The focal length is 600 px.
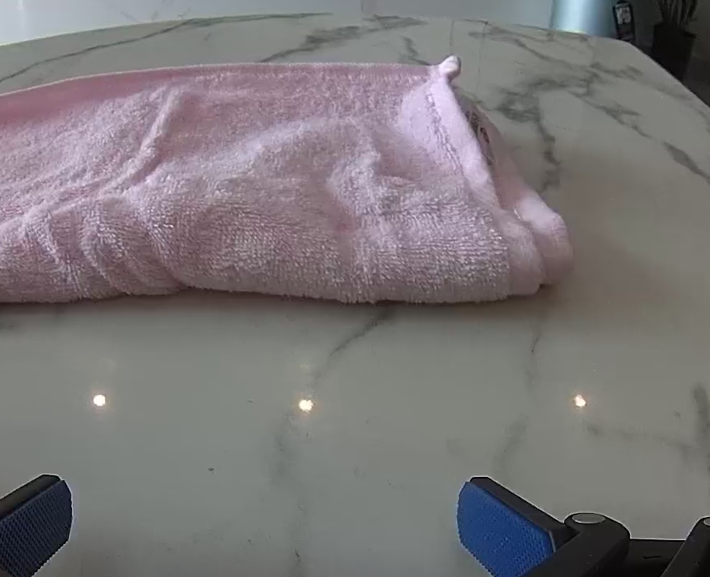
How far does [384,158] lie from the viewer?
0.873ft

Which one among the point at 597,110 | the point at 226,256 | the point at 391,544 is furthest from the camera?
the point at 597,110

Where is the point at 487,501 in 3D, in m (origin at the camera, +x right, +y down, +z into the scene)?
(0.028, 0.042, 0.113)

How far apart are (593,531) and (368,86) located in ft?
0.893

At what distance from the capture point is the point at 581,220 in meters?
0.273

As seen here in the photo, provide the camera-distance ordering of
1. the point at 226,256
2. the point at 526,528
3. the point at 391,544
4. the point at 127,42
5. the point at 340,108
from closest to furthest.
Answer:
the point at 526,528
the point at 391,544
the point at 226,256
the point at 340,108
the point at 127,42

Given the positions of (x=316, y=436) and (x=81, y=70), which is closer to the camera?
(x=316, y=436)

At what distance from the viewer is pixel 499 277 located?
0.211 metres

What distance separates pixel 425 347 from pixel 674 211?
0.601ft

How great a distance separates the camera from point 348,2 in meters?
1.408

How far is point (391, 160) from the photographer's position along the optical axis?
0.877 feet

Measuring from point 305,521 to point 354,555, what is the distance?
0.017m

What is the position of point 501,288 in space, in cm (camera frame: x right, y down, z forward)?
(5.4, -0.1, 21.4)

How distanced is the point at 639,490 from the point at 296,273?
13.7 centimetres

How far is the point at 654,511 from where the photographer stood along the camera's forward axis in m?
0.157

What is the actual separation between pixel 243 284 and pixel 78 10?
57.47 inches

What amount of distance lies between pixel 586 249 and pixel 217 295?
0.530 ft

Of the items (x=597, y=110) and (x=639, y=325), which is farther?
(x=597, y=110)

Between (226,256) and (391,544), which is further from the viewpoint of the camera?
(226,256)

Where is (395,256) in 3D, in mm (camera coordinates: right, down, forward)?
(14, -11, 210)

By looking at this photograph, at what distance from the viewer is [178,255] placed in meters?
0.206

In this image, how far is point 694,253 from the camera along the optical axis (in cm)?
26.1

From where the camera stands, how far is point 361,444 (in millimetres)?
173
